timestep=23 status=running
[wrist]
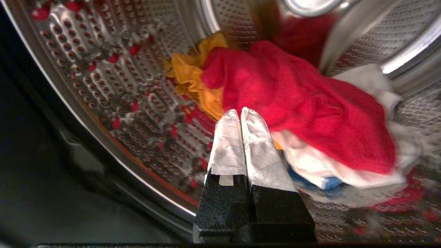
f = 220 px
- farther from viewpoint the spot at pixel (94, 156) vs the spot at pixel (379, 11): The spot at pixel (379, 11)
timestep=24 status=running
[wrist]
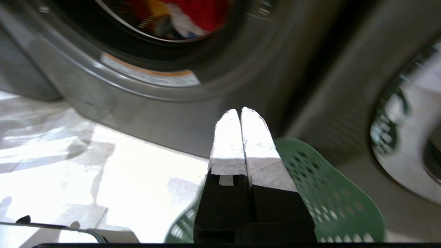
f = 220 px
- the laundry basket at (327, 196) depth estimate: 549 millimeters
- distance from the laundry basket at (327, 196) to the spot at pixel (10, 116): 1035 millimeters
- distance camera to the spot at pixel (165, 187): 719 millimeters
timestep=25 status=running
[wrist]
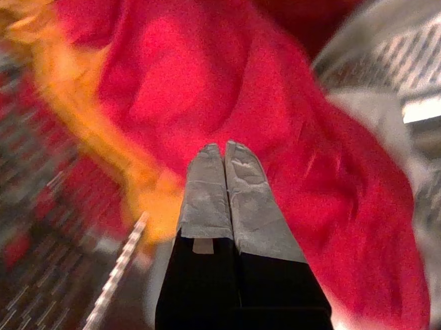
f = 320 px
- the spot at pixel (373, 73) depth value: 303 millimeters
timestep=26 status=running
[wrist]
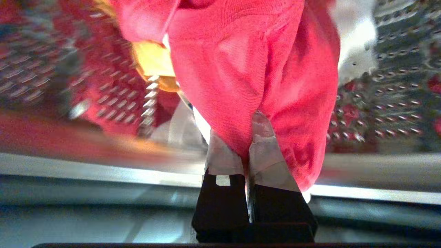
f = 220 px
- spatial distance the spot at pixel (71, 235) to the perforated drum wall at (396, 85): 312 millimeters
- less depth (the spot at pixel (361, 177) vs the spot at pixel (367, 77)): The spot at pixel (361, 177)
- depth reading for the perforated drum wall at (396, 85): 215 millimeters
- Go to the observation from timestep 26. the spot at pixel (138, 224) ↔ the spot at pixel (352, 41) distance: 281 millimeters
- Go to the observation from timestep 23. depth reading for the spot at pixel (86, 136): 217 millimeters
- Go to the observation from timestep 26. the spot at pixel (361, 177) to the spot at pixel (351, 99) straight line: 82 millimeters
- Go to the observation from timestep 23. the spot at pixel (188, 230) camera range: 244 millimeters
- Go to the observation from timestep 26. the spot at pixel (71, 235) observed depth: 170 millimeters
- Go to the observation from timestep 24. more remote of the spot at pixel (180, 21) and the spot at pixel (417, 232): The spot at pixel (417, 232)
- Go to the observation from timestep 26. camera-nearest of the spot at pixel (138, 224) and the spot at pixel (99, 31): The spot at pixel (138, 224)
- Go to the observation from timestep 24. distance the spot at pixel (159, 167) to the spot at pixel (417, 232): 896 millimeters
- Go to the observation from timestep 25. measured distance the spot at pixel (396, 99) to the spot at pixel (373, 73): 30 millimeters
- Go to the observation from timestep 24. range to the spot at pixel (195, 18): 643 millimeters
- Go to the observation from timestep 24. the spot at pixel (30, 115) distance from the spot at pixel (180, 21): 624 millimeters
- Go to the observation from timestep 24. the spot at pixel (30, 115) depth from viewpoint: 776 millimeters
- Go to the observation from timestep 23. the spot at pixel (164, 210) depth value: 242 millimeters
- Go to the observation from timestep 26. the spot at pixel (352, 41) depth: 237 millimeters
